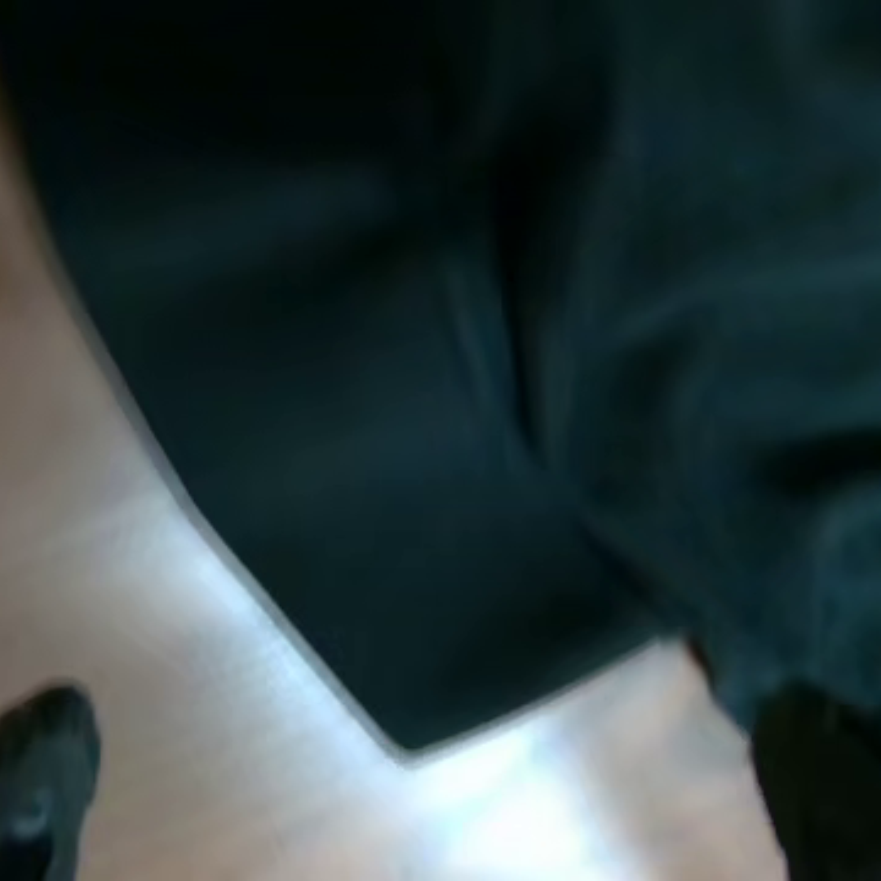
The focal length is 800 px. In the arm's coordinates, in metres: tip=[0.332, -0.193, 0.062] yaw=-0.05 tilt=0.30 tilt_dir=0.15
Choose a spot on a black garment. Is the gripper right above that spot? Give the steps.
Black garment: pixel (649, 314)
Going straight down, the gripper lands at: (320, 479)
Gap right in the image ≈ 0.070 m
Gap up in the image ≈ 0.030 m
Image right, in the arm's axes = (cos(yaw), sin(yaw)) = (cos(-0.05), sin(-0.05)) = (0.999, -0.050)
Image up, in the arm's axes = (-sin(yaw), cos(yaw)) = (0.050, 0.999)
Move = gap right × image right + gap up × image up = 0.070 × (0.999, -0.050) + 0.030 × (0.050, 0.999) = (0.071, 0.026) m
Target = tip + move = (0.332, -0.193) + (0.071, 0.026) = (0.403, -0.167) m
Length of the move = √(0.071² + 0.026²) = 0.076 m
Lined up (within 0.02 m)? 0.076 ≥ 0.02, so no
